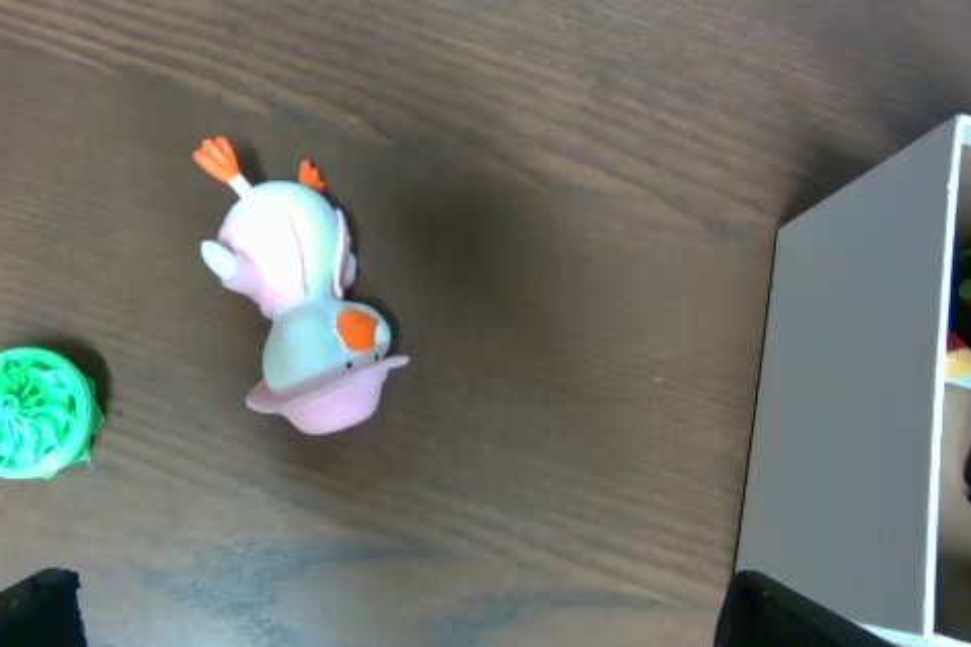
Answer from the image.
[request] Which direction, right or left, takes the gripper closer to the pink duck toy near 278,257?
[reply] left
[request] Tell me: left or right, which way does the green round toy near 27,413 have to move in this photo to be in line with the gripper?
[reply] right
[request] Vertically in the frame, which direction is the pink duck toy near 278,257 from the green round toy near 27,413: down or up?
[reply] up
